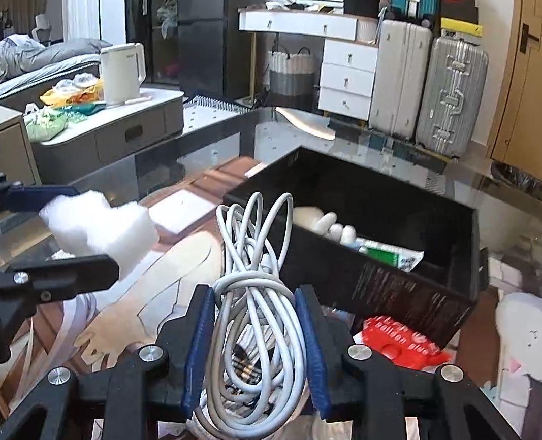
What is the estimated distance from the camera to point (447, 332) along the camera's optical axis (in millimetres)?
159

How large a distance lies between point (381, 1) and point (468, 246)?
194.5 cm

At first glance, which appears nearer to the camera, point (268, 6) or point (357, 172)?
point (357, 172)

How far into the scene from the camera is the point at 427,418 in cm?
6.3

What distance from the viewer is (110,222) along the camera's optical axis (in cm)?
14.7

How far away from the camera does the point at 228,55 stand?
2040mm

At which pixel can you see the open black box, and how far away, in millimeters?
(386, 273), 167 millimeters

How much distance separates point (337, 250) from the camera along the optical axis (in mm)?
179

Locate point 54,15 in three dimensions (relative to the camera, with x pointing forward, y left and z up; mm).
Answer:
(2612, 2741, 2640)

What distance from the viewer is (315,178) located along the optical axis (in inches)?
11.62

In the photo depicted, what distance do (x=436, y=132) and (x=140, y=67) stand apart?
1.587 meters

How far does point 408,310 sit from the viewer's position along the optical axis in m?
0.168

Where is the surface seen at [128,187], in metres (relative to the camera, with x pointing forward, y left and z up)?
(0.353, 0.175, 0.041)

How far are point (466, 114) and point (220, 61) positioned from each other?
1704 millimetres

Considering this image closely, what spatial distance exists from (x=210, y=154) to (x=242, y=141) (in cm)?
7.0

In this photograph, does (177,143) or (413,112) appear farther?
(413,112)

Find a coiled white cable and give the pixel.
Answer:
(254, 289)

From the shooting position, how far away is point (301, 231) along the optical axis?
18.7 centimetres

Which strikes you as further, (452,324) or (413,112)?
(413,112)

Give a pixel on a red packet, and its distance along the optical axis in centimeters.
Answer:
[396, 342], 15.7 centimeters
